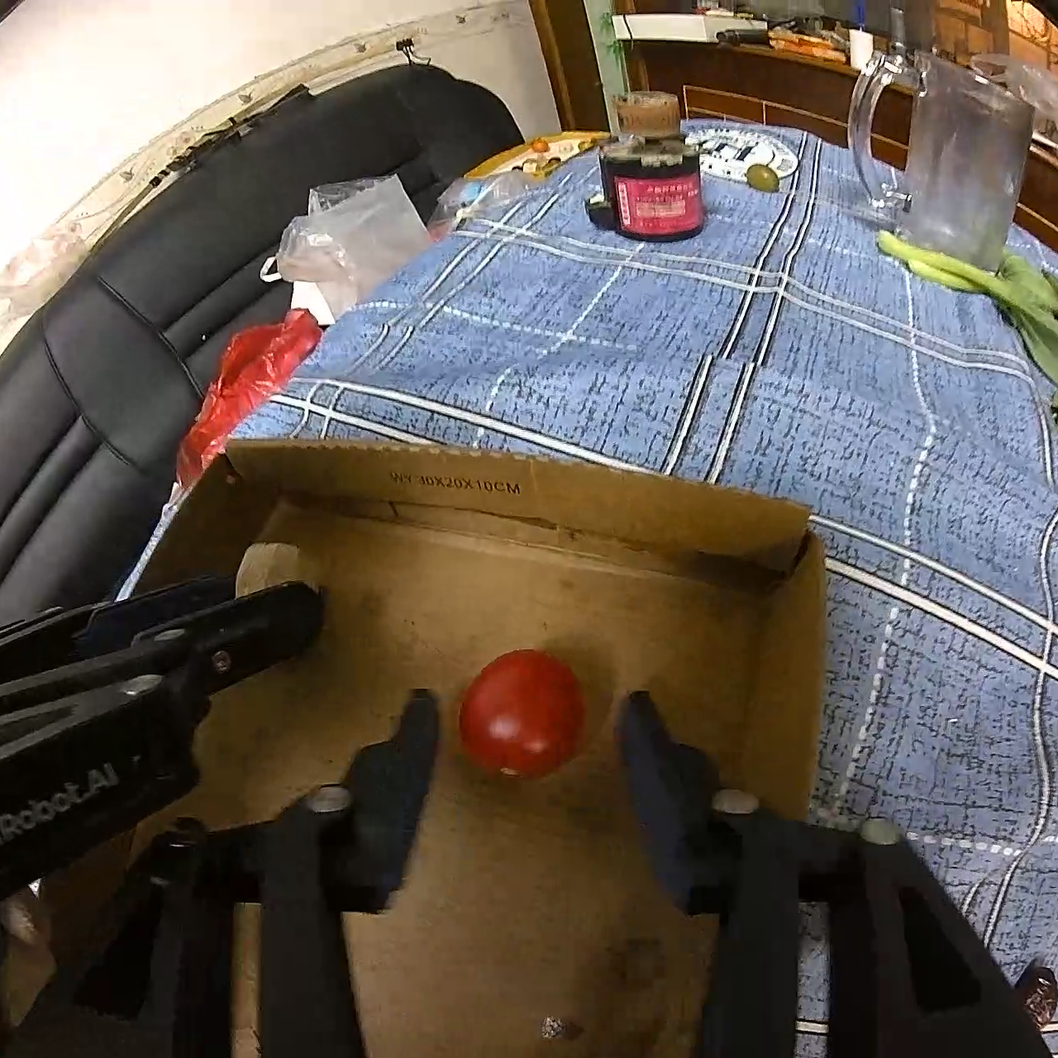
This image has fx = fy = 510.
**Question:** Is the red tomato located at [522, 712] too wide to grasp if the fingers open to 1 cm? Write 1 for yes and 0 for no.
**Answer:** 1

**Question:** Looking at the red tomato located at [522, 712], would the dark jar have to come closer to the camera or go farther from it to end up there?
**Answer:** closer

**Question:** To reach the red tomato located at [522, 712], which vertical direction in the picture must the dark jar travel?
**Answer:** down

